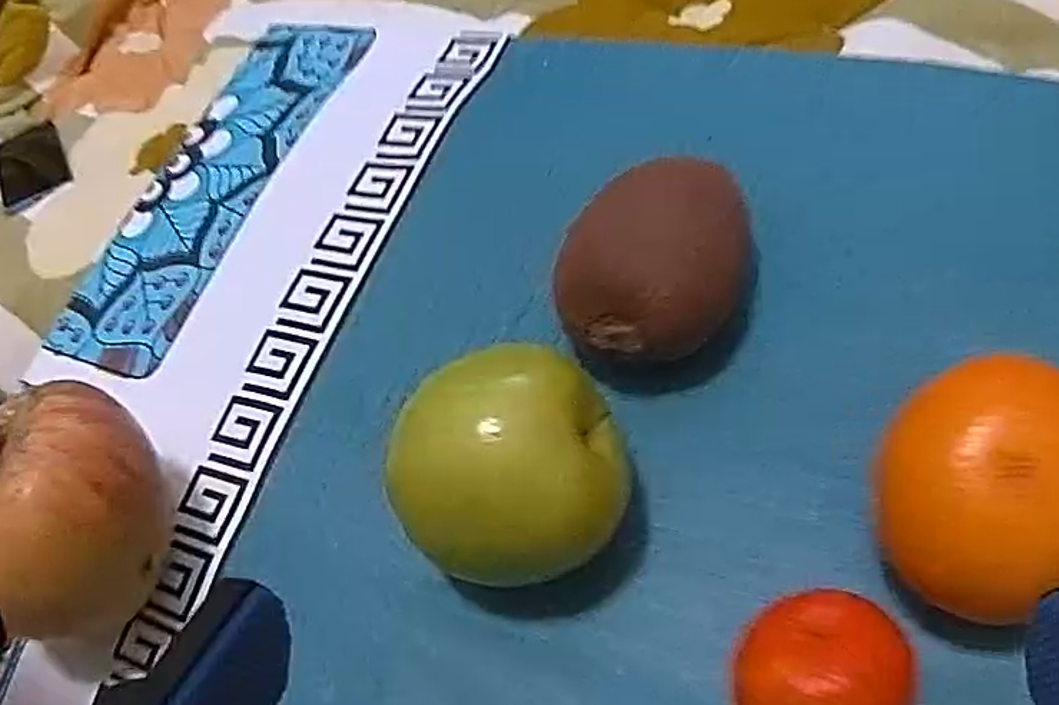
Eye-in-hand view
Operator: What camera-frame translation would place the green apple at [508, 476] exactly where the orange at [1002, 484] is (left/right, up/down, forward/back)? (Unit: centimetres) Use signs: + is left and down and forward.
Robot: -9.7, +0.0, -1.6
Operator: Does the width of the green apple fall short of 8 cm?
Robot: yes
